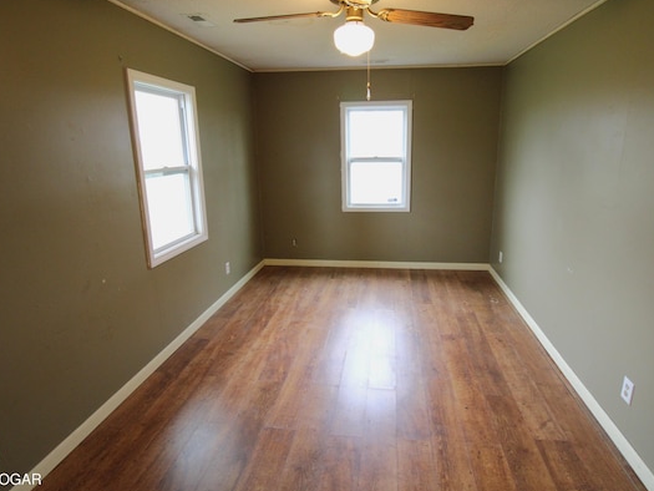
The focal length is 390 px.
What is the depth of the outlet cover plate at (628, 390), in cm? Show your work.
Endpoints: (629, 378), (624, 402)
Physical span ≈ 12.8 cm
Span in the image = √((629 − 624)² + (402 − 378)²) = 25 px
Distance = focal length × physical span ÷ span in the image = 390 × 12.8 ÷ 25 = 199.7 cm
